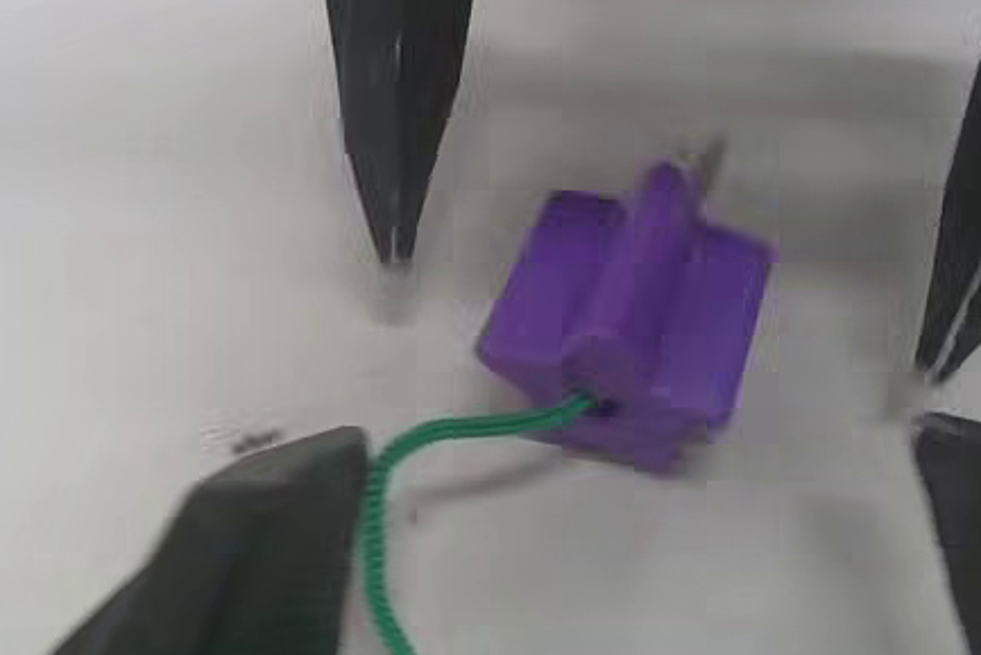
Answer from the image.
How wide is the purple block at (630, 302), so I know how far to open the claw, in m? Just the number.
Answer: 0.032
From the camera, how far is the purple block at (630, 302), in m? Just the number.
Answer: 0.101
